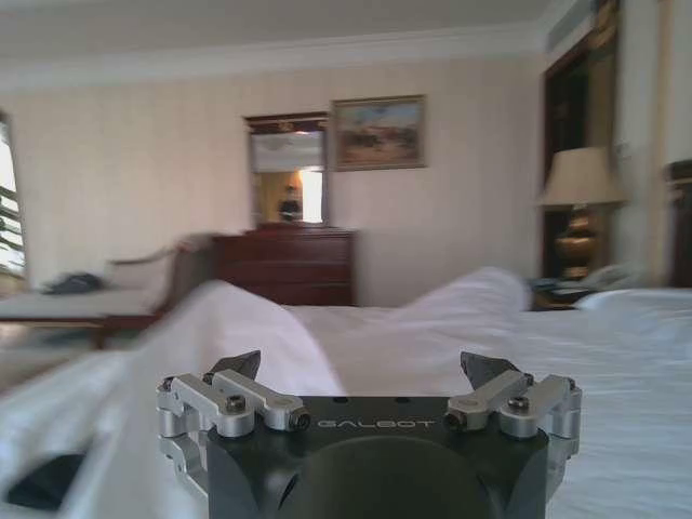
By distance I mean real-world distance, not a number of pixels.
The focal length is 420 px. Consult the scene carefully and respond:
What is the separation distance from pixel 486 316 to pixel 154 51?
3777mm

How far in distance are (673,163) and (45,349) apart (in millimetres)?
4227

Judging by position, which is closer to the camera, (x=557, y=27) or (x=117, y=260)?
(x=557, y=27)

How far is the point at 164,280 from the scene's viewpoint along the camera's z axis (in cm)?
318.1

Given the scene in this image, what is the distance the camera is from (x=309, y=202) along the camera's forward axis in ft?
12.20

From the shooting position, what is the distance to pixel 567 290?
2090 mm

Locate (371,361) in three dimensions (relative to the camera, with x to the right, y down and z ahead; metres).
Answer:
(0.053, 0.172, 0.734)

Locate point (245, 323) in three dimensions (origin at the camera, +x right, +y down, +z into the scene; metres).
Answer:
(-0.097, 0.063, 0.435)

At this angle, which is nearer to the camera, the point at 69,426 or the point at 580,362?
the point at 69,426

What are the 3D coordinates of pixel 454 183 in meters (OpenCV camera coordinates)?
(0.967, -0.673, 3.596)

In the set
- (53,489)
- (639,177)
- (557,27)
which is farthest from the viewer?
(557,27)

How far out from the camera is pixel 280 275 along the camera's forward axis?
3.35 metres

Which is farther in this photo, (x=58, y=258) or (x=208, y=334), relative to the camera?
(x=58, y=258)

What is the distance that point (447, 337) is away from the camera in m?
0.86

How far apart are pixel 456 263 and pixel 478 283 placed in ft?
8.11

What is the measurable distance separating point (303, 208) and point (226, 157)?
0.83 metres

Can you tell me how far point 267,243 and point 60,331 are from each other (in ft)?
7.21

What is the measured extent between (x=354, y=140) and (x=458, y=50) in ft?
3.69

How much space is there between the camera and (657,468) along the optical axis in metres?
0.71

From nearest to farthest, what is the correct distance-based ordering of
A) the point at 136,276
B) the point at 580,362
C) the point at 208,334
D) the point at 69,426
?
1. the point at 208,334
2. the point at 69,426
3. the point at 580,362
4. the point at 136,276

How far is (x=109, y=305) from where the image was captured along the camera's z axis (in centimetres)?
328.7

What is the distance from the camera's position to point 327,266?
3311 millimetres

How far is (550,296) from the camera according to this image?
2010 millimetres
